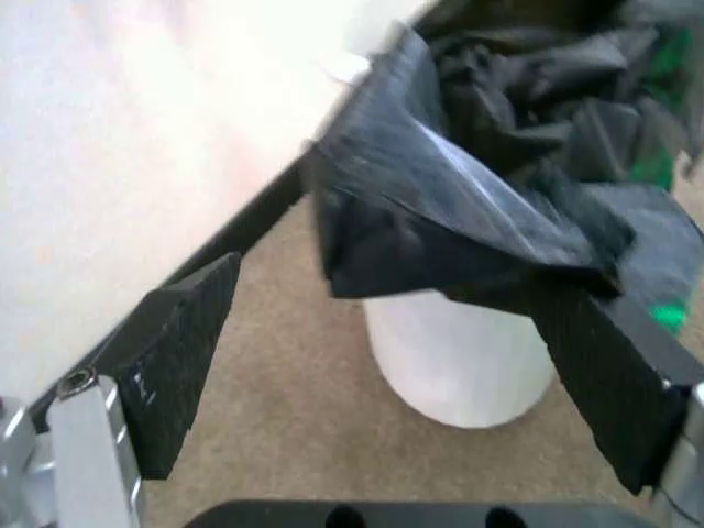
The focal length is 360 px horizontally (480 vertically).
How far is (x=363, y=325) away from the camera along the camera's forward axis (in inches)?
18.16

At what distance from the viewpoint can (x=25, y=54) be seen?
0.311 metres

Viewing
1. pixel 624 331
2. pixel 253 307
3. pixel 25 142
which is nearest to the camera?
pixel 624 331

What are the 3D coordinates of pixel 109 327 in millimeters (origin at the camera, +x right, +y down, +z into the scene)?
(-288, 51, 423)

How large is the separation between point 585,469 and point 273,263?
1.395 ft

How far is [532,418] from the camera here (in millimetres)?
352

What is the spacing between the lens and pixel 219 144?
49.5 centimetres

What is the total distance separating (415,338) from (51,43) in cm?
38.9

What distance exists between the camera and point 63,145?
347mm

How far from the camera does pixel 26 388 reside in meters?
0.367

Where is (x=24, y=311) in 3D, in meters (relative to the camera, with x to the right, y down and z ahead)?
(-0.323, 0.031, 0.351)

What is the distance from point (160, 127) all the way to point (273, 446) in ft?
1.008

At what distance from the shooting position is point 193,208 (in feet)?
1.583

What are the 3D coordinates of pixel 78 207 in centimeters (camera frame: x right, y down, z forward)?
(-28.4, -5.0, 36.9)

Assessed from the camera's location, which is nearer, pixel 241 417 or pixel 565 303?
pixel 565 303

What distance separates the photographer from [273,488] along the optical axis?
0.350m

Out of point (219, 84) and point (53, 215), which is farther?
point (219, 84)

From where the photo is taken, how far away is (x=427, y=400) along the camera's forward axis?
355 mm

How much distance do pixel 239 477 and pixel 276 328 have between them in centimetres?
15.2

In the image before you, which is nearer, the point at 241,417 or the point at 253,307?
the point at 241,417

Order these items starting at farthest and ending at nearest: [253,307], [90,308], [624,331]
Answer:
[253,307], [90,308], [624,331]

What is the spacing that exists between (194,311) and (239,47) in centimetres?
47.1

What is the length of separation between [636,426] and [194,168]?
493 mm
